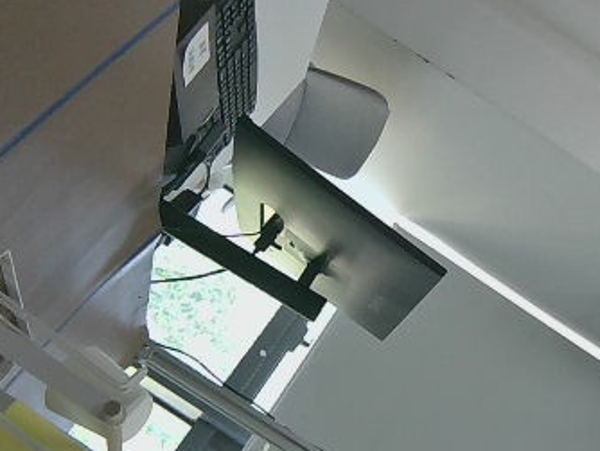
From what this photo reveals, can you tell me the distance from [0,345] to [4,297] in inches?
2.69

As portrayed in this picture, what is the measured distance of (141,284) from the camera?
3.961 feet

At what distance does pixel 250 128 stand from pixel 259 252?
329mm

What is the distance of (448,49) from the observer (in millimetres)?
2404

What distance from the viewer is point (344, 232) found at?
108.7 cm

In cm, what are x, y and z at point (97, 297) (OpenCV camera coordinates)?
(-24.8, 9.0, 106.8)

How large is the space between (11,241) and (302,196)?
1.360 ft

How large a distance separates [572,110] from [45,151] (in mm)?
1949

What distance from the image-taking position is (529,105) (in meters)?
2.362

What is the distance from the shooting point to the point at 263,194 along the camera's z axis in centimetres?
117.6

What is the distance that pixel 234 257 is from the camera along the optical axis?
49.33 inches

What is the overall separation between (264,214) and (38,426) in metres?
0.569

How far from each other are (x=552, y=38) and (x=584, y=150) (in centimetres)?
37.8

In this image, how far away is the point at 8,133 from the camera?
0.649 meters

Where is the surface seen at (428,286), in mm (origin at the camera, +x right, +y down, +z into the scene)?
(164, 78, 1057)

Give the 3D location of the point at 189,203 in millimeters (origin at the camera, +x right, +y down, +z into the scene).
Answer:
(-189, -36, 1483)

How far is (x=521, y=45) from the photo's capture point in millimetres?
2447

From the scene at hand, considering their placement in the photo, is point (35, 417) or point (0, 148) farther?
point (35, 417)

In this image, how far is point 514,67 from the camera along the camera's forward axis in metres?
2.409
